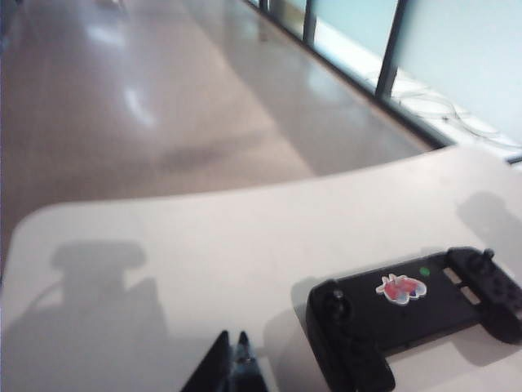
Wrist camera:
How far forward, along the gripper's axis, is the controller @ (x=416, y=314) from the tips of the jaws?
Approx. 18.8 cm.
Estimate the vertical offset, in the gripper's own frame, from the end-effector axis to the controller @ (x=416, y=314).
The gripper should go 18.4 cm down.
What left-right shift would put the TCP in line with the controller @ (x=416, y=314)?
It's 14.6 cm right.
